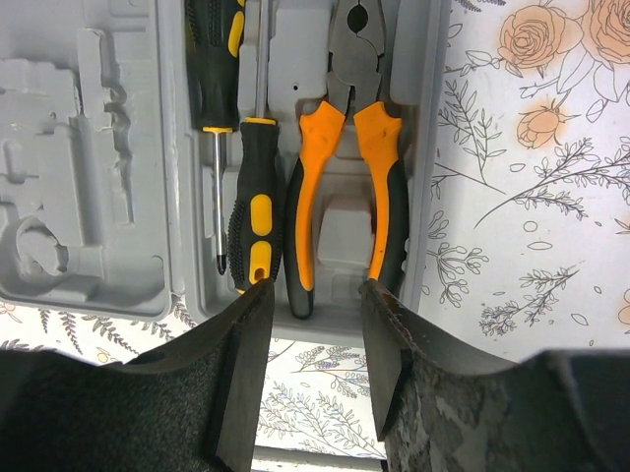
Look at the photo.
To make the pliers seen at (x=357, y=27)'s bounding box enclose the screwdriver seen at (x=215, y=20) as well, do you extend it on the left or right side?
left

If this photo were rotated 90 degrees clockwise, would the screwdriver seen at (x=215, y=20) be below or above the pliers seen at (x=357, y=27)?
above

